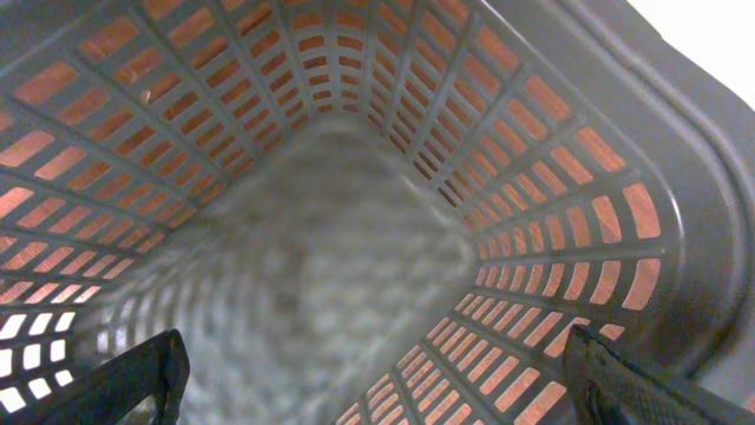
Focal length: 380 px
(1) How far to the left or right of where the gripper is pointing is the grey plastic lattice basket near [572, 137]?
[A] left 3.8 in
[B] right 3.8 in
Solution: [B] right 3.8 in
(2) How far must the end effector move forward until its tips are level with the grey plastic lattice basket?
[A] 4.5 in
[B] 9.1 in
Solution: [A] 4.5 in
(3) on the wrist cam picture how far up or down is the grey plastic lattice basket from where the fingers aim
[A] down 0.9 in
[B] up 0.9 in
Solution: [B] up 0.9 in
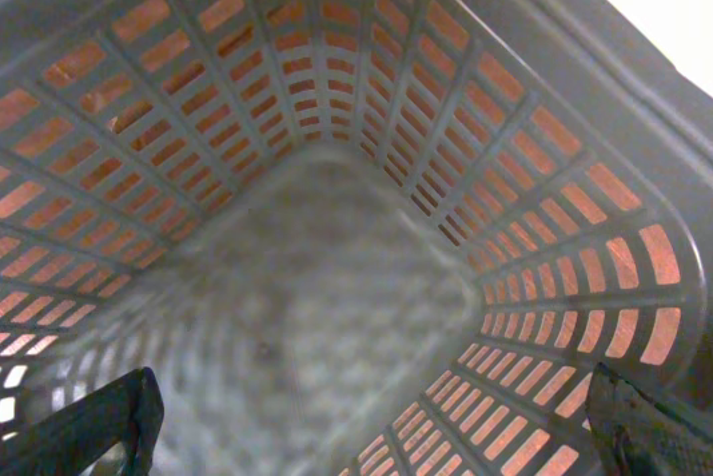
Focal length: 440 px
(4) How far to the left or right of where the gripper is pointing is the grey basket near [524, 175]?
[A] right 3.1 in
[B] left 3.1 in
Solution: [A] right 3.1 in
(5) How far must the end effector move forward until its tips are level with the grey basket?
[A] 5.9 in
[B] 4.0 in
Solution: [A] 5.9 in
